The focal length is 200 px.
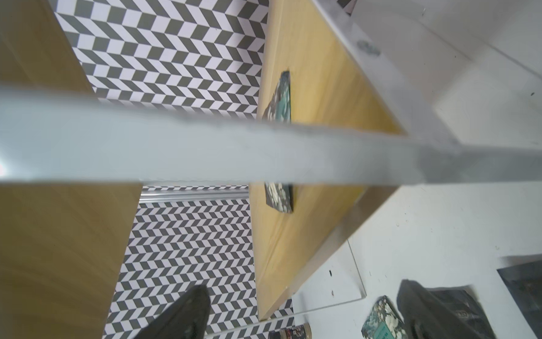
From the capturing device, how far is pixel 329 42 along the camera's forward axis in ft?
0.237

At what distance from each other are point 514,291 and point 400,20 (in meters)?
0.263

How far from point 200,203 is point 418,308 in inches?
30.54

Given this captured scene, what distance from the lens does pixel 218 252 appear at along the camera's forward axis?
718 mm

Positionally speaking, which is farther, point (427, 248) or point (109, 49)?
point (109, 49)

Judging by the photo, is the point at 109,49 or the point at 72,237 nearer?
the point at 72,237

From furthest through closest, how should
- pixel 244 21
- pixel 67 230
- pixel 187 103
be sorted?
pixel 187 103 → pixel 244 21 → pixel 67 230

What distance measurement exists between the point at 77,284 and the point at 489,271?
0.352 m

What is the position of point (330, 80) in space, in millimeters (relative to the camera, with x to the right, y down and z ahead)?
(22, -30, 72)

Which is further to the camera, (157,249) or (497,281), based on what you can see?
(157,249)

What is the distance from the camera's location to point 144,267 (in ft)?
2.175

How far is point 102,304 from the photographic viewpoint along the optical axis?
0.231 meters

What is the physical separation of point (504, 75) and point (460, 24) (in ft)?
0.201

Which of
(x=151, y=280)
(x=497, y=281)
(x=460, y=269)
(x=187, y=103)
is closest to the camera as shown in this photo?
(x=497, y=281)

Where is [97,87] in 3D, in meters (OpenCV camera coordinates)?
(-0.347, -0.153, 0.444)

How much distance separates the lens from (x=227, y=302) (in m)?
0.656

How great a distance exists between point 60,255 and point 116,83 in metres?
0.369

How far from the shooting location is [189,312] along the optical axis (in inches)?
3.13

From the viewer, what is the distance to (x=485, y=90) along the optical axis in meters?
0.148

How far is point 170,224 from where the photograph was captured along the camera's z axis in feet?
2.390

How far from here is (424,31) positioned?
0.199m

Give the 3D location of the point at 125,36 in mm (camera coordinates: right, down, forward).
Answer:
(-244, -210, 371)

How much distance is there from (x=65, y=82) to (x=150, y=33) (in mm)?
241
